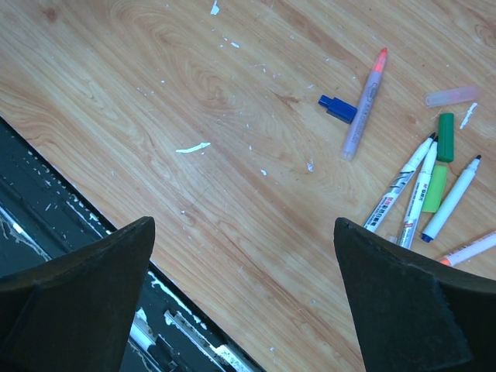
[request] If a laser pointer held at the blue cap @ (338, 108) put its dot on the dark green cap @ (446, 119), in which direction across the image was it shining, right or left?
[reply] right
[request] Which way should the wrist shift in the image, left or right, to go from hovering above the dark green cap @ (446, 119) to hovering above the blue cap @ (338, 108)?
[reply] left
